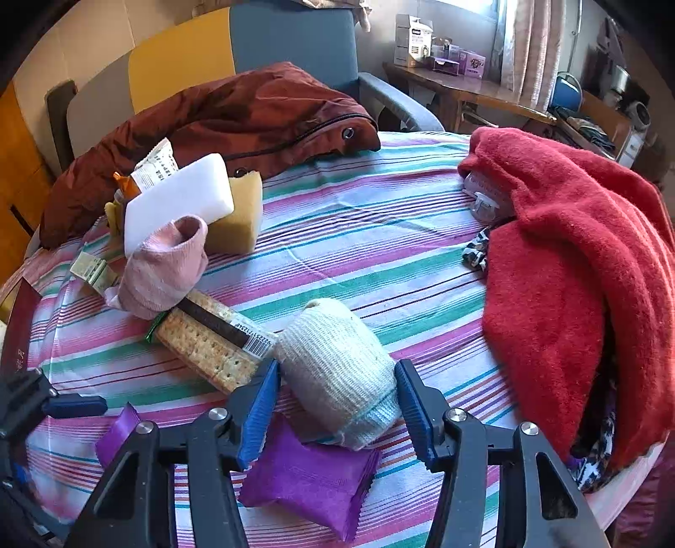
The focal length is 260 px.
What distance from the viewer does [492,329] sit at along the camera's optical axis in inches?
6.21

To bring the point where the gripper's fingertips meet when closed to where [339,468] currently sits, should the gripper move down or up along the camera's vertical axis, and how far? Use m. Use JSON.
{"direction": "down", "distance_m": 0.046}

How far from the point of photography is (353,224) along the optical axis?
22.3 cm

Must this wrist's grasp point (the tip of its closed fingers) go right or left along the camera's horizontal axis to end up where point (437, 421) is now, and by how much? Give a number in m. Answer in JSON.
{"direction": "right", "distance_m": 0.032}

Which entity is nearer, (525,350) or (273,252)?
(525,350)

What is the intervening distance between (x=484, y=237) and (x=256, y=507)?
0.265 meters

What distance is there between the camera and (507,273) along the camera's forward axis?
16.7 centimetres

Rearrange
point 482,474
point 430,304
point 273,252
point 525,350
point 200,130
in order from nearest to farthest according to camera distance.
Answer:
point 482,474 → point 525,350 → point 430,304 → point 273,252 → point 200,130

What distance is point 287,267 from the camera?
20.2cm

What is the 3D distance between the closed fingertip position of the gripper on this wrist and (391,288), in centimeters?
8.1

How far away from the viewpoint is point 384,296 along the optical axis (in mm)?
184

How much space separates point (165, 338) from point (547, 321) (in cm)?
25.6

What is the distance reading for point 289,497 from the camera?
90mm

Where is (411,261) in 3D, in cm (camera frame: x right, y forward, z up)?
(6.0, 19.9, 2.6)

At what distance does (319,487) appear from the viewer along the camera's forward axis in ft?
0.312

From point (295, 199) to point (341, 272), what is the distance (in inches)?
4.03

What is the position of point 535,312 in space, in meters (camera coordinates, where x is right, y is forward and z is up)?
(0.132, 0.135, -0.012)

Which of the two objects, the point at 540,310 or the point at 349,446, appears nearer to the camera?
the point at 349,446

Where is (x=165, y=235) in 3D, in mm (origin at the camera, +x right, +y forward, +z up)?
(-108, 136, 38)

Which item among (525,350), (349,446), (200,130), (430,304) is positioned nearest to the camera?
(349,446)

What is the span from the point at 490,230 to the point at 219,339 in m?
0.238

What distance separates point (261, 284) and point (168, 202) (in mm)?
97

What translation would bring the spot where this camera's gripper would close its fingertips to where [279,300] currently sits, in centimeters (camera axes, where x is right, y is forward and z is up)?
(-4.3, 5.7, 3.2)

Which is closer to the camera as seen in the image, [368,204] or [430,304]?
[430,304]

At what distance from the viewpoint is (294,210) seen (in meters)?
0.235

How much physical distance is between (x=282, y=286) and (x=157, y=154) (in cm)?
20.3

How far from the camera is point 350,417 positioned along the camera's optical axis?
100mm
